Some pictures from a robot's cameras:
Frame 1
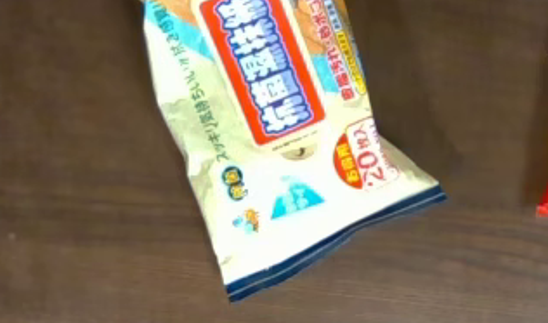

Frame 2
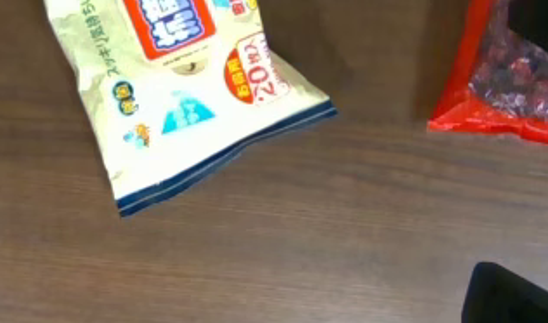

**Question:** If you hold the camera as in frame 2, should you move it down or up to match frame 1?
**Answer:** up

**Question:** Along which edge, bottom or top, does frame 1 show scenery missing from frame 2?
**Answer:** top

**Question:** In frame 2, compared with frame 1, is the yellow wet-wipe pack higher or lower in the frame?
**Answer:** higher

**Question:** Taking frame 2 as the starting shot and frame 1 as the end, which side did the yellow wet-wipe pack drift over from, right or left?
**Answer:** left

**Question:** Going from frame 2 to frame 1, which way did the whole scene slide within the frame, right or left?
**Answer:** right

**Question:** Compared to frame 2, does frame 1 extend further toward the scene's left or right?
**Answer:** left

